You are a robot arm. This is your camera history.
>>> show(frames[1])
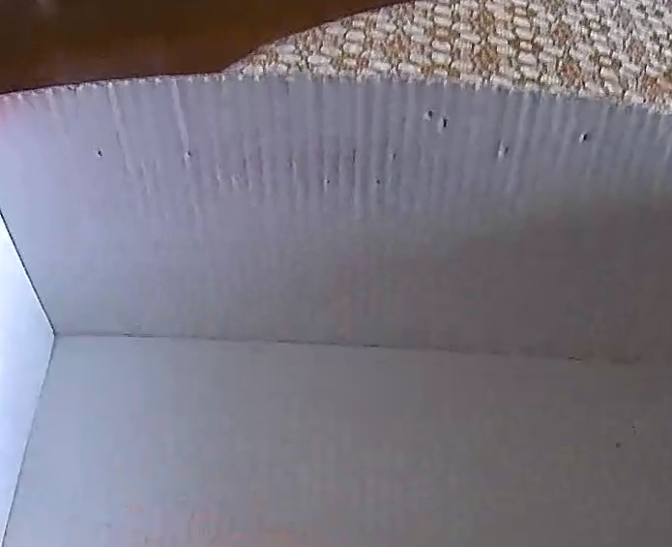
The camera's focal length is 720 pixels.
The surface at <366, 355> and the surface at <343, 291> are 3 centimetres apart.
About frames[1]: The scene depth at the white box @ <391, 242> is 22 centimetres.
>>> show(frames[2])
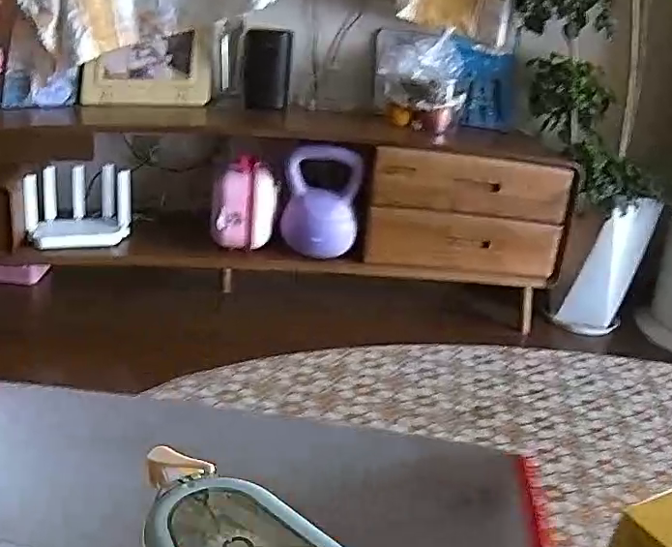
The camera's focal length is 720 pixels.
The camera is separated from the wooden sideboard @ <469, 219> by 173 centimetres.
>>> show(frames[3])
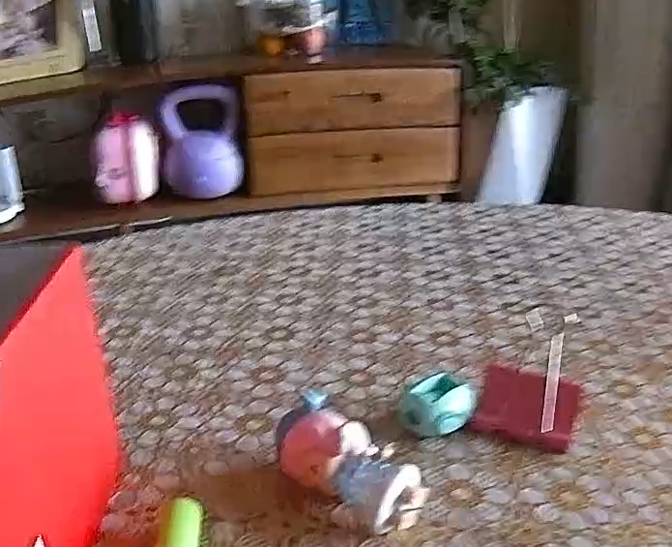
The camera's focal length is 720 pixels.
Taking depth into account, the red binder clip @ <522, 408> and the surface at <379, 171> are 143 centimetres apart.
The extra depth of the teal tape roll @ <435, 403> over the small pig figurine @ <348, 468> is 5 centimetres.
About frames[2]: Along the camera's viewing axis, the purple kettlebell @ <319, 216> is 169 centimetres out.
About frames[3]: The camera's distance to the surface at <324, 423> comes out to 28 centimetres.
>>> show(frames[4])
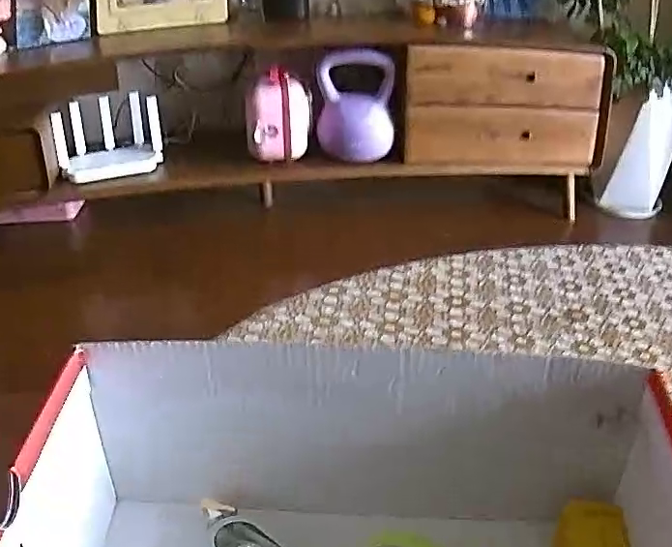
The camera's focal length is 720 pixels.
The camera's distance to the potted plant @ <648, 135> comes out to 175 centimetres.
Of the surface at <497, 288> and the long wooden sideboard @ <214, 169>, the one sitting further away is the long wooden sideboard @ <214, 169>.
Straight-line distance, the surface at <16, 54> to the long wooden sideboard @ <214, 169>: 59 centimetres.
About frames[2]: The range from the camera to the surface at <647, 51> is 179 centimetres.
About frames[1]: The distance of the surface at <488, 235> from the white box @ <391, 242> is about 3 centimetres.
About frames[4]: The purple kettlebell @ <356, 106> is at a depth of 165 centimetres.
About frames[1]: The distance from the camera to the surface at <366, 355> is 25 centimetres.
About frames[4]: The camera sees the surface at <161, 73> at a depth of 186 centimetres.
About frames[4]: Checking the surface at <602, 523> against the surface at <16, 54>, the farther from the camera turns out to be the surface at <16, 54>.
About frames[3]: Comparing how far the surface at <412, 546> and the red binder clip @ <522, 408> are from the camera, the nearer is the surface at <412, 546>.
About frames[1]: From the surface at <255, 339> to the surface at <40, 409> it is 8 centimetres.
